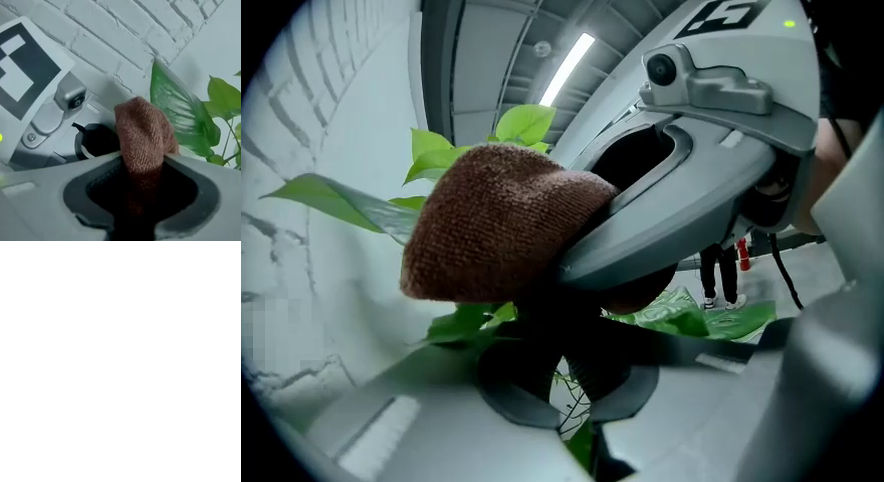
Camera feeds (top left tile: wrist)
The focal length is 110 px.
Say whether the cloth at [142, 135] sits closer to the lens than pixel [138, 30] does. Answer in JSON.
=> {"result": true}
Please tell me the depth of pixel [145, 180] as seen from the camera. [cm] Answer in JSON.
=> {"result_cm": 8.0}
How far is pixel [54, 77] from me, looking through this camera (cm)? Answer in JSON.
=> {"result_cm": 8.0}
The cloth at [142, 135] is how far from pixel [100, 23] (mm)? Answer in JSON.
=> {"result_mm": 264}
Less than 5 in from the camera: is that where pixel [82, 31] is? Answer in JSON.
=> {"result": false}
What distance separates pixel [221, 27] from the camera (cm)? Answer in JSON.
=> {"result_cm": 19.4}
